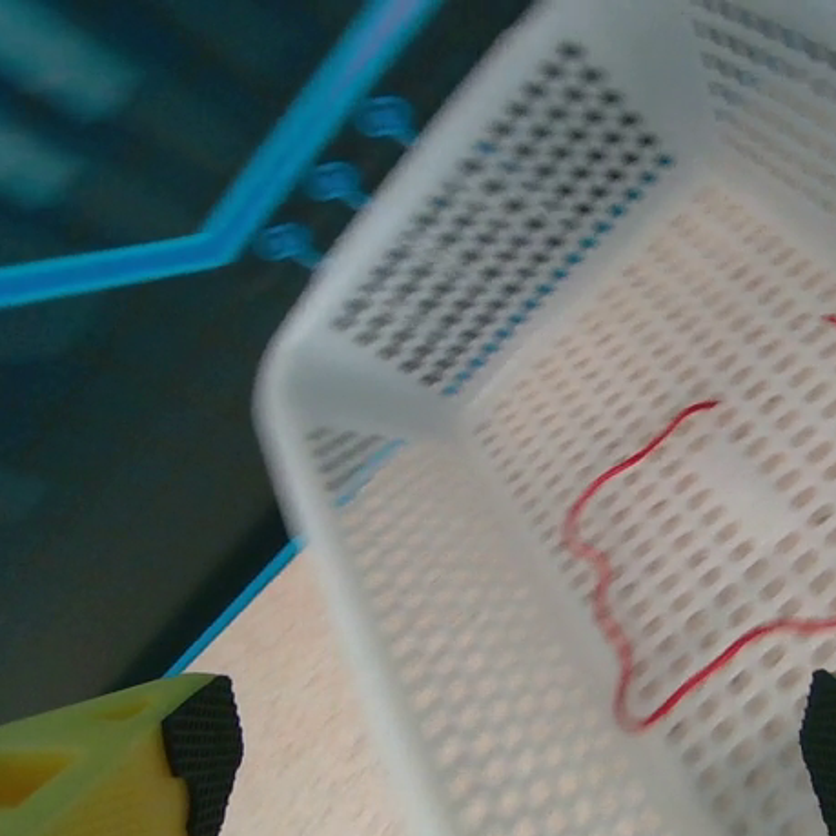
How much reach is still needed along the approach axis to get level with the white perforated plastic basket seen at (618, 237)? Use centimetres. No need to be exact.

29 cm in the pointing direction.

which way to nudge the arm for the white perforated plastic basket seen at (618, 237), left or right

Right, as far as I can tell.

